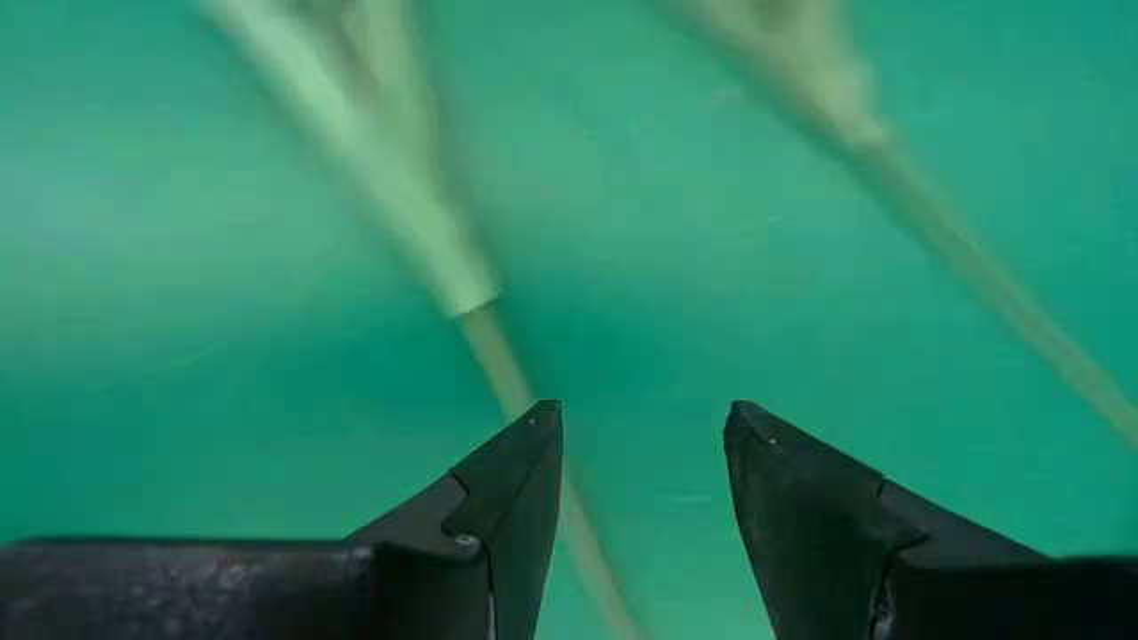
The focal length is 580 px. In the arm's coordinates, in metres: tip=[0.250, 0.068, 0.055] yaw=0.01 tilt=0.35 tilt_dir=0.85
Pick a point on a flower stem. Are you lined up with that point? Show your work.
Flower stem: pixel (504, 365)
Spot straight below the gripper: (553, 366)
Error right in the image ≈ -0.015 m
Error up in the image ≈ 0.001 m
Image right, in the arm's axes = (cos(yaw), sin(yaw)) = (cos(0.01), sin(0.01)) = (1.000, 0.010)
Image up, in the arm's axes = (-sin(yaw), cos(yaw)) = (-0.010, 1.000)
Move = error right × image right + error up × image up = -0.015 × (1.000, 0.010) + 0.001 × (-0.010, 1.000) = (-0.015, 0.001) m
Target = tip + move = (0.250, 0.068) + (-0.015, 0.001) = (0.235, 0.069) m
Distance to move = √((-0.015)² + 0.001²) = 0.015 m
Lined up (within 0.02 m)? 0.015 < 0.02, so yes
